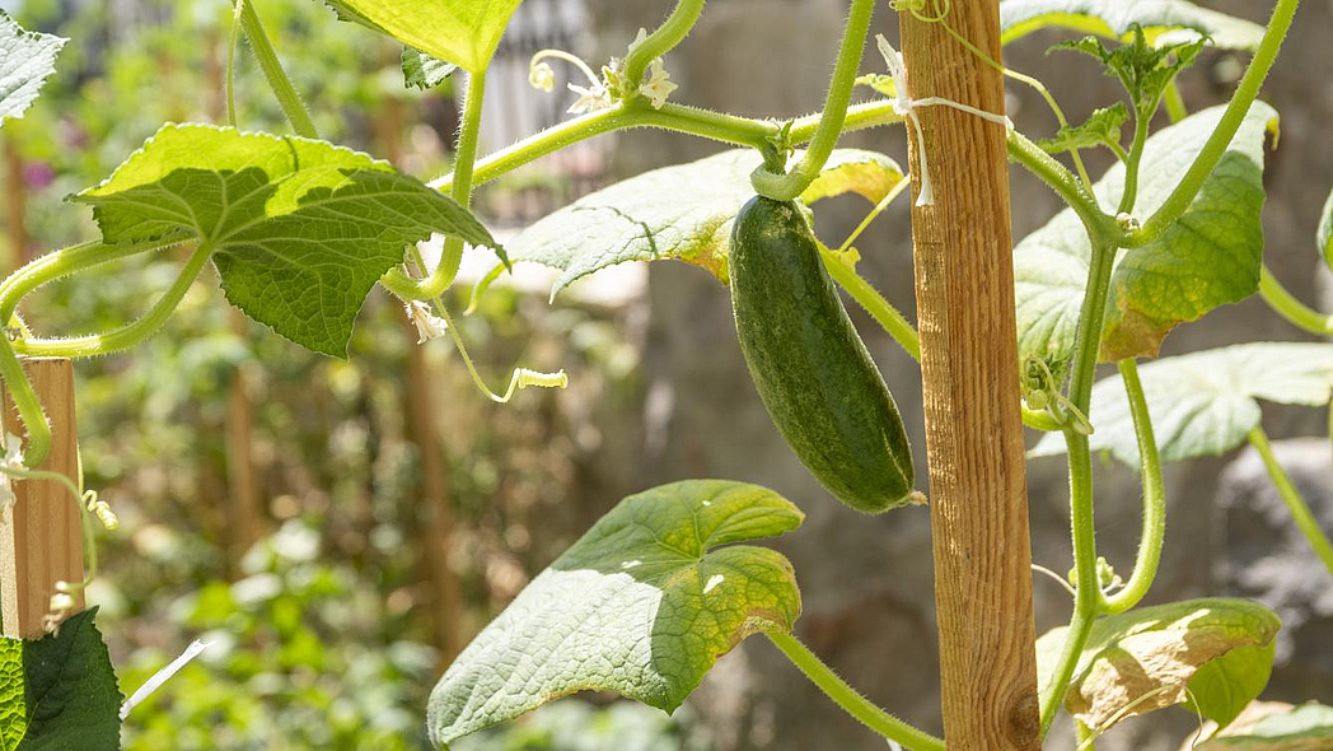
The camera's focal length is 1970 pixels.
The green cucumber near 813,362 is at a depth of 74 cm.
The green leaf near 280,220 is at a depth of 70 cm.
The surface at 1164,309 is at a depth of 84 cm.
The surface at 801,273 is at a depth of 74 cm.
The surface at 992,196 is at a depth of 74 cm.
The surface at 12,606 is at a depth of 76 cm.
